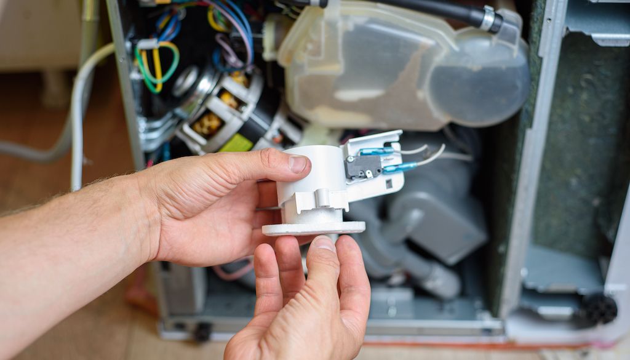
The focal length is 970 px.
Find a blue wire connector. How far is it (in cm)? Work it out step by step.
Location: (399, 168)
Edge pixels: (383, 171), (417, 164)
Apparent size = sqrt((417 - 383)**2 + (171 - 164)**2) = 35 px
Actual size ~ 2.5 cm
Distance = focal length * actual size / apparent size = 970 * 2.5 / 35 = 69.3 cm
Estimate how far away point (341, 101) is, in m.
0.784
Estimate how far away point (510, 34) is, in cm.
74.1
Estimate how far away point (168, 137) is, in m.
0.795
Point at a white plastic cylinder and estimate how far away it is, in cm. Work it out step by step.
Location: (315, 184)
Edge pixels: (298, 223), (331, 146)
Apparent size = sqrt((331 - 298)**2 + (223 - 146)**2) = 84 px
Actual size ~ 5.9 cm
Distance = focal length * actual size / apparent size = 970 * 5.9 / 84 = 68.1 cm
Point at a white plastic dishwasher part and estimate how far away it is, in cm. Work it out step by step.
Location: (333, 188)
Edge pixels: (266, 234), (400, 132)
Apparent size = sqrt((400 - 266)**2 + (234 - 132)**2) = 168 px
Actual size ~ 12.0 cm
Distance = focal length * actual size / apparent size = 970 * 12.0 / 168 = 69.3 cm
